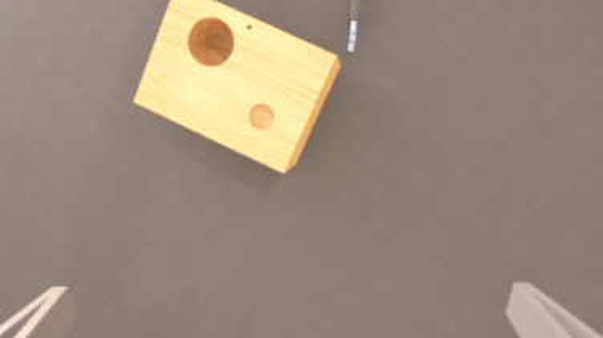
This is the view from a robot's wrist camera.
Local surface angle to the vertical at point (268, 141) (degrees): 90
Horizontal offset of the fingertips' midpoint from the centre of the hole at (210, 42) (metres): 0.151
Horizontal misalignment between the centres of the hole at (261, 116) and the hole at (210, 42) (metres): 0.077
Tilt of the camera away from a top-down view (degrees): 10
